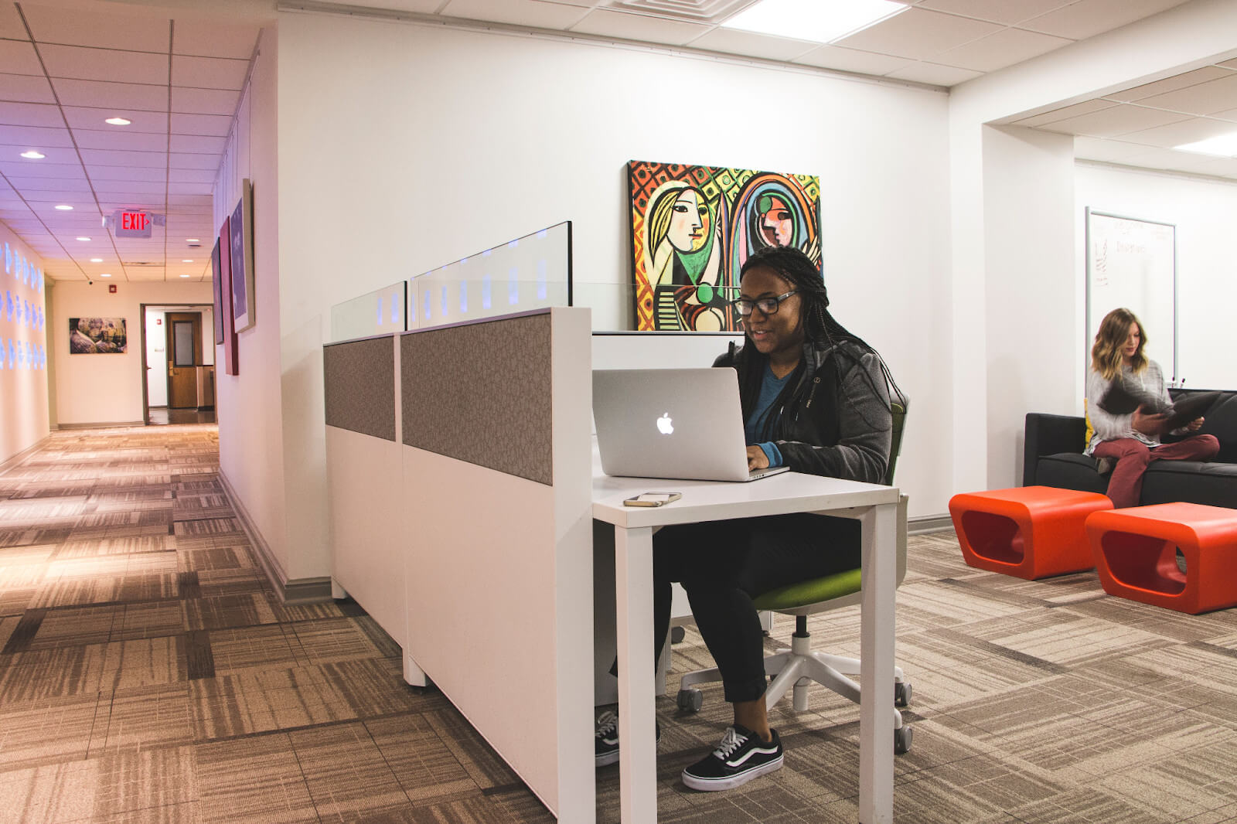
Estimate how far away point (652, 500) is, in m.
1.65
